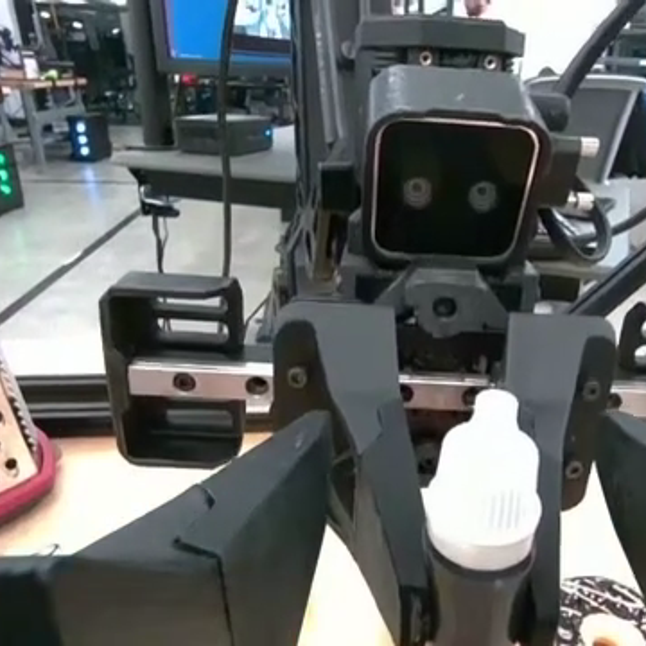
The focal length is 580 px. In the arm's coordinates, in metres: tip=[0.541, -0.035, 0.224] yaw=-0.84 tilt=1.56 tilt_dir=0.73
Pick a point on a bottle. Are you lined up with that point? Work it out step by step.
Bottle: pixel (485, 503)
Where the gripper would land if lowered vertically: (462, 430)
Gap right in the picture ~ 0.002 m
Gap up in the picture ~ -0.022 m
Picture right, in the arm's axes = (cos(yaw), sin(yaw)) = (cos(-0.84), sin(-0.84)) = (0.667, -0.745)
Picture up, in the arm's axes = (-sin(yaw), cos(yaw)) = (0.745, 0.667)
Move = gap right * picture right + gap up * picture up = 0.002 * (0.667, -0.745) + (-0.022) * (0.745, 0.667) = (-0.015, -0.016) m
New position = tip + move = (0.541, -0.035) + (-0.015, -0.016) = (0.526, -0.051) m
Length of the move = sqrt((-0.015)**2 + (-0.016)**2) = 0.022 m
Lined up (within 0.02 m)? 0.022 >= 0.02, so no
